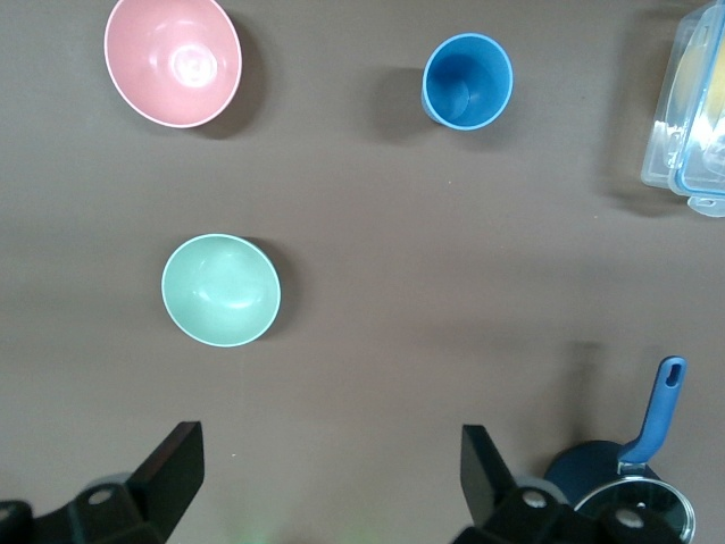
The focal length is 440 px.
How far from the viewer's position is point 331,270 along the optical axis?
0.56 metres

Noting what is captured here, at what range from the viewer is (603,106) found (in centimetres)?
51.5

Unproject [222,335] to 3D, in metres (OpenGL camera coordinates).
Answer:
(-0.172, -0.078, -0.538)

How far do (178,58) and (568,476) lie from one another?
28.26 inches

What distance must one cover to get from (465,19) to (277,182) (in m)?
0.28

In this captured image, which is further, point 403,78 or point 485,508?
point 403,78

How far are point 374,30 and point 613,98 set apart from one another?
0.29 m

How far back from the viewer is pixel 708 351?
59.8 cm

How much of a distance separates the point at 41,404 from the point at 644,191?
83.9 centimetres

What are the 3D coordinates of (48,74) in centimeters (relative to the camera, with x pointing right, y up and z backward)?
(-35.2, 22.2, -49.2)

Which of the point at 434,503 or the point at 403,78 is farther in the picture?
the point at 434,503

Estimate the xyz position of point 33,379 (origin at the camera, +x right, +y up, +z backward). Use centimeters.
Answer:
(-44.0, -14.5, -58.5)

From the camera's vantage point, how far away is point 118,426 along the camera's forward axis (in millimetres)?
606

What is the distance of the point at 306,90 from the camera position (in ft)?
1.65

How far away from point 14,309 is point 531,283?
2.182 feet

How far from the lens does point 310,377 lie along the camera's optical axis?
23.39 inches

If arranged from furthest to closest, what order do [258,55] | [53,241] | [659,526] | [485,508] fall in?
[53,241] → [258,55] → [485,508] → [659,526]

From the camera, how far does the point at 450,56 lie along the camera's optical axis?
0.45m

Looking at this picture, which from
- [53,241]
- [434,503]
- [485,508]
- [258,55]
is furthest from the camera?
[434,503]

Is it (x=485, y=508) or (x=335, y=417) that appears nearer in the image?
(x=485, y=508)

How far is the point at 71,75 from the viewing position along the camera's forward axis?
493 millimetres

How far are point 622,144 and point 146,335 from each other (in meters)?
0.65

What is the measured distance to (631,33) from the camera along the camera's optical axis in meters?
0.50
